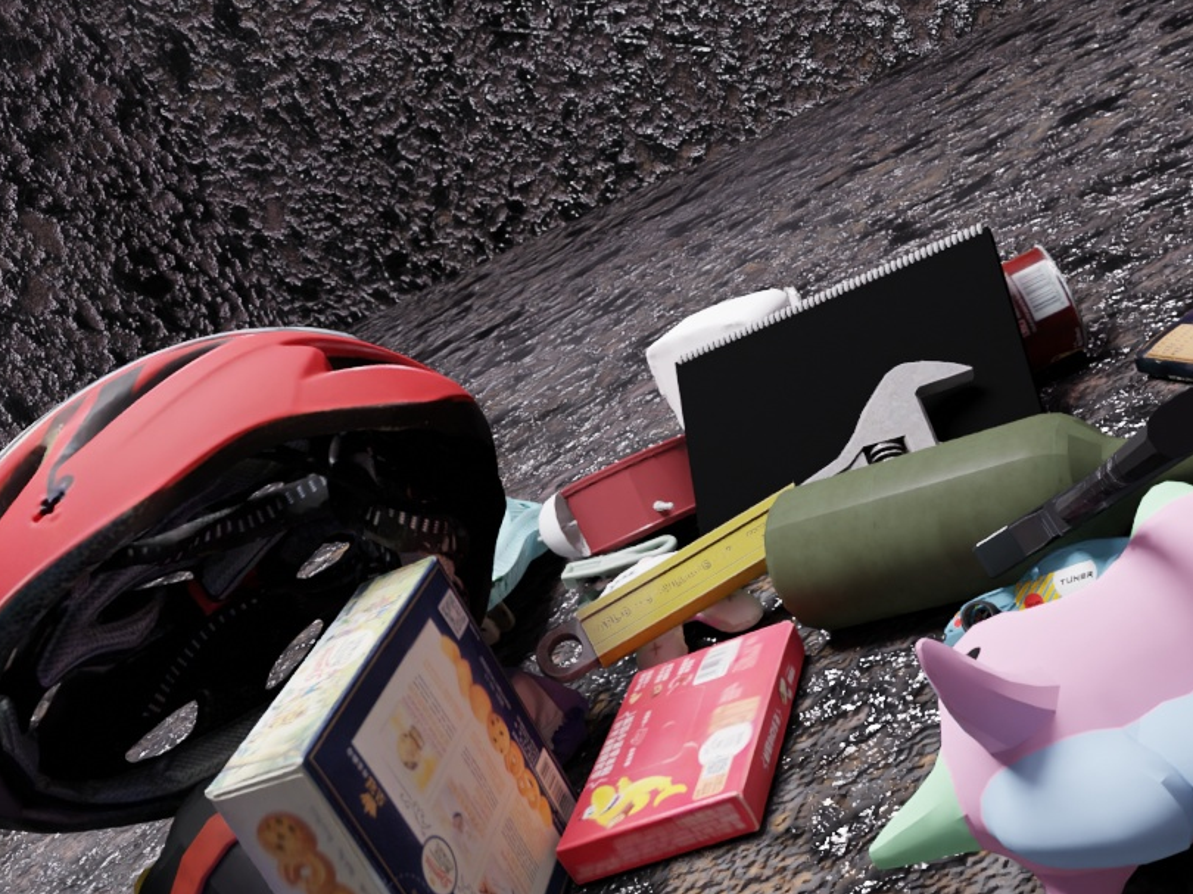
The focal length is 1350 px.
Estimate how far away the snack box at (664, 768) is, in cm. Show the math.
Edges: (789, 622), (573, 880)
True size: about 14.9 cm
Size in pixels = sqrt((789 - 573)^2 + (880 - 622)^2) = 336 px
Depth = focal length * true size / size in pixels = 1350 * 14.9 / 336 = 59.9 cm
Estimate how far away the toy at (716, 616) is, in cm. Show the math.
Edges: (637, 655), (762, 606)
True size: about 7.3 cm
Size in pixels = sqrt((762 - 637)^2 + (655 - 606)^2) = 134 px
Depth = focal length * true size / size in pixels = 1350 * 7.3 / 134 = 73.5 cm
